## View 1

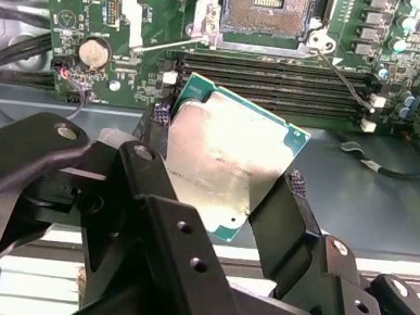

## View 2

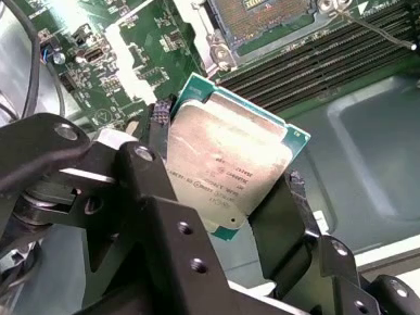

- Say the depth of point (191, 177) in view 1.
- Around 150 millimetres.
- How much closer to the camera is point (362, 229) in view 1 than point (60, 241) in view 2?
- 77 millimetres.
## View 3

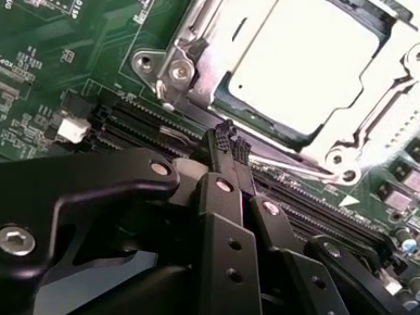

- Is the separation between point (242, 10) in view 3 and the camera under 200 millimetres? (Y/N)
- Y.
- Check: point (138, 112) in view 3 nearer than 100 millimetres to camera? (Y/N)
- N.
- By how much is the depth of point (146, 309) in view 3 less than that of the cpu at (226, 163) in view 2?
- 73 millimetres.
